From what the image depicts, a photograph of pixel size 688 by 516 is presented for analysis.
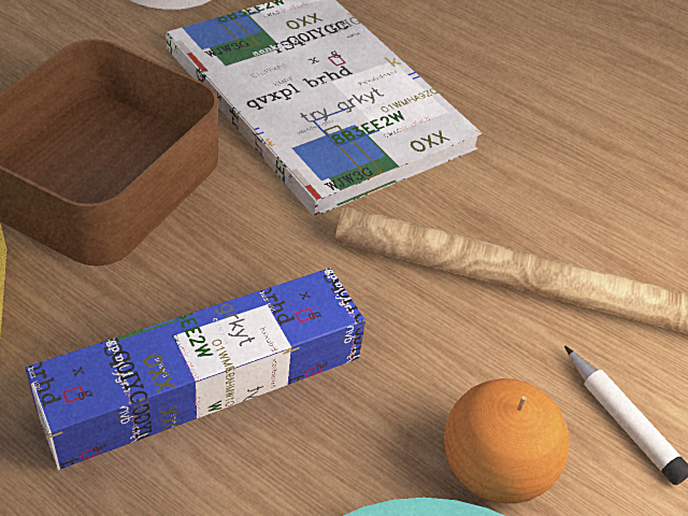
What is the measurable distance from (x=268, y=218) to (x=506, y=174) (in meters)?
0.182

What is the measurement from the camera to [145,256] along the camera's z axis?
60.4cm

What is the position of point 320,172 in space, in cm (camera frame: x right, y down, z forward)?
(-1.6, -5.9, 65.0)

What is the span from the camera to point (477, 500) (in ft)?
1.673

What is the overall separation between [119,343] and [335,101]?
278mm

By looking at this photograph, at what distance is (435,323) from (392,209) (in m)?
0.102

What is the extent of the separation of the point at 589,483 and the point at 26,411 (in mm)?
315

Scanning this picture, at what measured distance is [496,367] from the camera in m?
0.572

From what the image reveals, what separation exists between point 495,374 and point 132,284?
9.06 inches

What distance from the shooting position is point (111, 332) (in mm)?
561

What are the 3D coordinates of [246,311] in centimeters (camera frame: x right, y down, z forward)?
(-5.5, 3.0, 53.3)

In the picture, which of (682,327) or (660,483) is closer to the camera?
(660,483)

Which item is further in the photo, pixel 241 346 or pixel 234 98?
pixel 234 98

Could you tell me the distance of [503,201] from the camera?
671mm

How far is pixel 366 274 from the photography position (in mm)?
612

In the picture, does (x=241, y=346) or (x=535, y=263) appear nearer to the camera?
(x=241, y=346)

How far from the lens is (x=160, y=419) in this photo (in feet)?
1.672

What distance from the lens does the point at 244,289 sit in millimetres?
593

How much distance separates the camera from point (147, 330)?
1.698ft

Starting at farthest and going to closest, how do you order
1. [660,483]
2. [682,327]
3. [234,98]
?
1. [234,98]
2. [682,327]
3. [660,483]

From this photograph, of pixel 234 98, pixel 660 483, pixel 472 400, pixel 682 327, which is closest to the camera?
pixel 472 400

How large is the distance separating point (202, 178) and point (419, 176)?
15.5cm

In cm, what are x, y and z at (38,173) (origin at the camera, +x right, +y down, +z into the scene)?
(-20.8, -5.7, 64.0)
